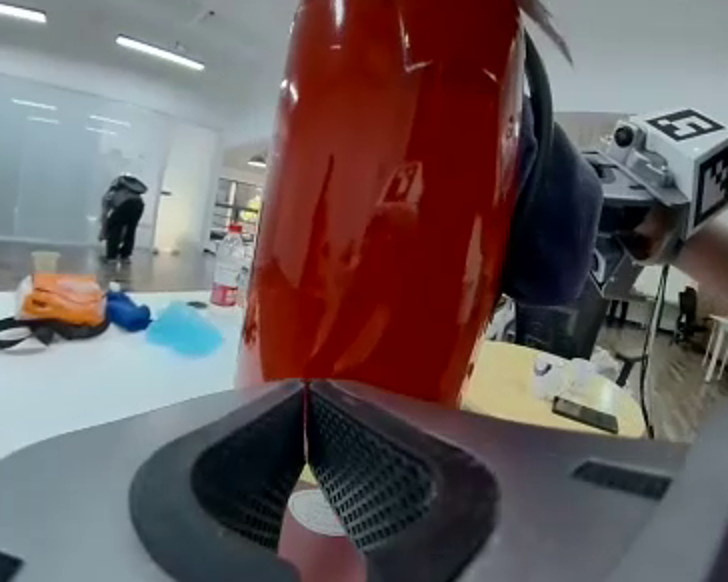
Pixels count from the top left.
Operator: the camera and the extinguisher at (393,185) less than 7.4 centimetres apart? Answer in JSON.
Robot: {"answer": false}
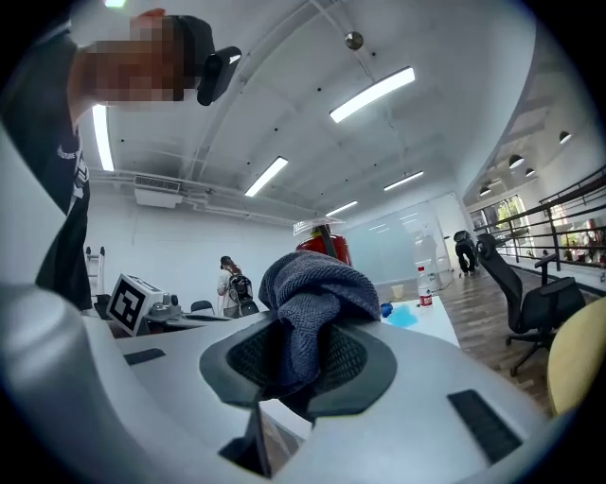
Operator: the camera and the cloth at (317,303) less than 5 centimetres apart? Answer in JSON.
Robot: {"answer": false}
